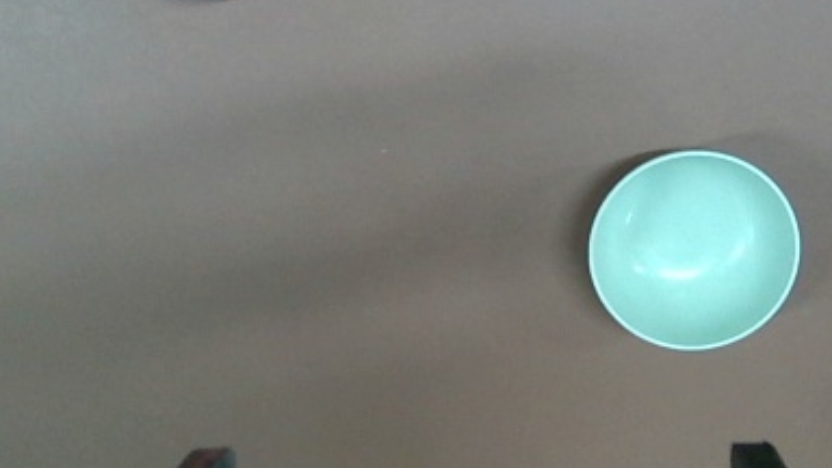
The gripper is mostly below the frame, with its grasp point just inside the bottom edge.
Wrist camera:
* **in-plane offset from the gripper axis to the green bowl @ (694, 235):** right: 120 millimetres / down: 47 millimetres
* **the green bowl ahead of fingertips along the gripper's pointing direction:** 414 millimetres
